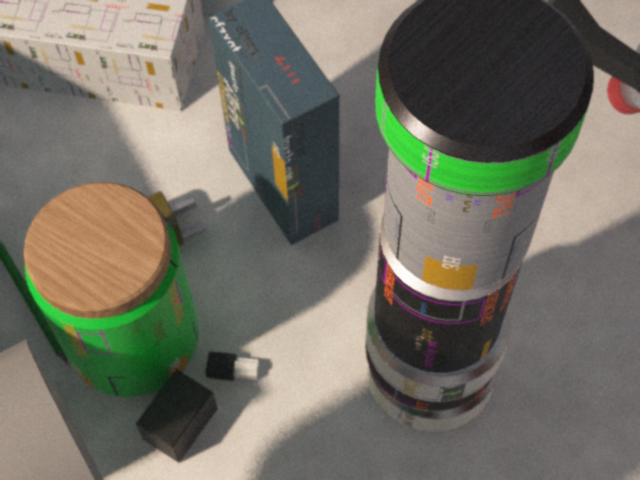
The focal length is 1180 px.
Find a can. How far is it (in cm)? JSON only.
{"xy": [482, 92], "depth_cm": 45.6}
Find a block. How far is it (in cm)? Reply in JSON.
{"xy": [177, 415], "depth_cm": 73.9}
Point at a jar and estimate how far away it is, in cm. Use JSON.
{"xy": [112, 287], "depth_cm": 66.2}
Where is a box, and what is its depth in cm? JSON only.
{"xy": [278, 116], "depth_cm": 69.1}
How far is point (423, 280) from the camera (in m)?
0.574
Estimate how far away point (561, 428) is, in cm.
76.8
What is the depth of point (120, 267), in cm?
66.8
